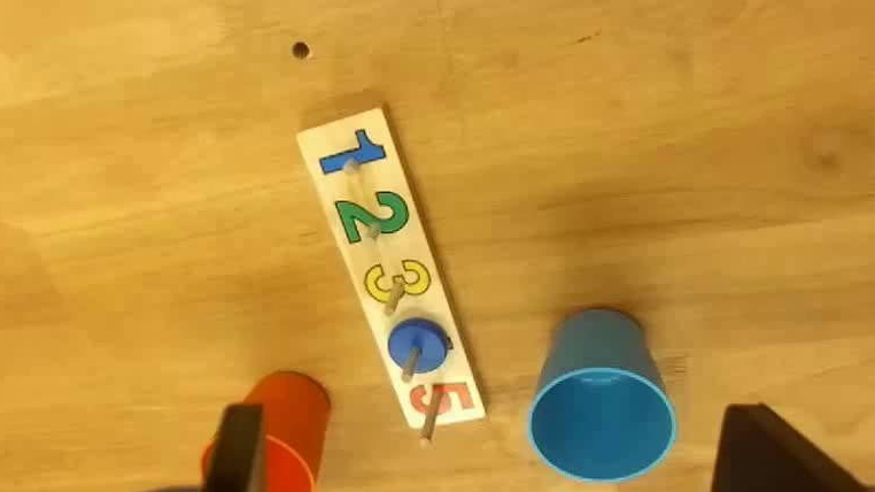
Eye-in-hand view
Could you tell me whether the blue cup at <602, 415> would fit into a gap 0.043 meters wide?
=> No.
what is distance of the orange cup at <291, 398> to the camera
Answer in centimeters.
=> 55.8 centimeters.
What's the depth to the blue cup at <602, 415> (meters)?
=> 0.507 meters.
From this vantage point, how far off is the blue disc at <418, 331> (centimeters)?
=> 52.4 centimeters.
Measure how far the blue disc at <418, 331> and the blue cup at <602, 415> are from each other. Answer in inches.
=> 4.8 inches.
